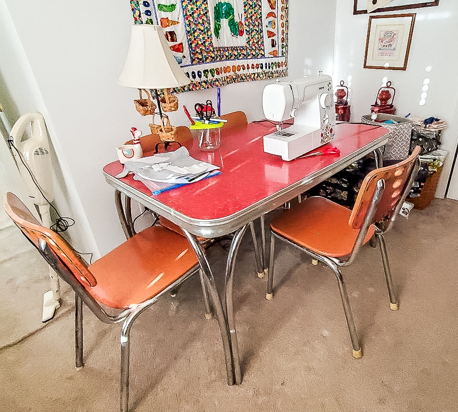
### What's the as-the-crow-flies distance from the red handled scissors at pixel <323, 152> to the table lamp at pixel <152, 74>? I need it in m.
0.76 m

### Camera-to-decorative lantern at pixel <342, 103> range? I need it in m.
2.78 m

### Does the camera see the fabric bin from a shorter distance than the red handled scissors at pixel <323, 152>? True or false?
false

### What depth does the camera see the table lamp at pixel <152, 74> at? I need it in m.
1.55 m

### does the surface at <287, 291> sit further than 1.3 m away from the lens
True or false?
true

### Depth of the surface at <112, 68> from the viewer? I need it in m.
1.81 m

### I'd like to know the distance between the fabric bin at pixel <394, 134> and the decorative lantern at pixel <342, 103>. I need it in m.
0.53 m

